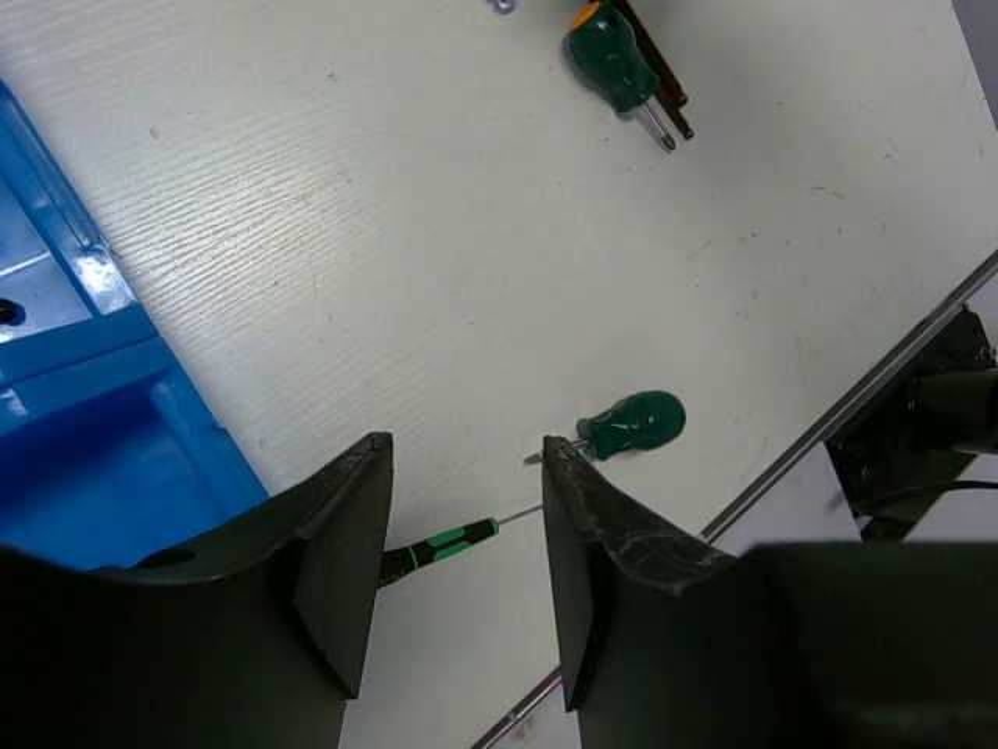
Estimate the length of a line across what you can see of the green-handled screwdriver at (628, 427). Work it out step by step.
True span: about 2.9 cm
Edge pixels: (620, 402), (636, 449)
Apparent span = sqrt((636 - 620)^2 + (449 - 402)^2) = 50 px
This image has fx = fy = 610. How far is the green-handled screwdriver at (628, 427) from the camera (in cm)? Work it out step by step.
Distance = focal length * true span / apparent span = 610 * 2.9 / 50 = 35.4 cm
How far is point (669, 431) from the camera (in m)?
0.354
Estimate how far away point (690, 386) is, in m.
0.397
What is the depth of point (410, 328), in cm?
32.4
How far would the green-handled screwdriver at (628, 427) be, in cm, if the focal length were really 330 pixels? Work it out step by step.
Distance = focal length * true span / apparent span = 330 * 2.9 / 50 = 19.1 cm
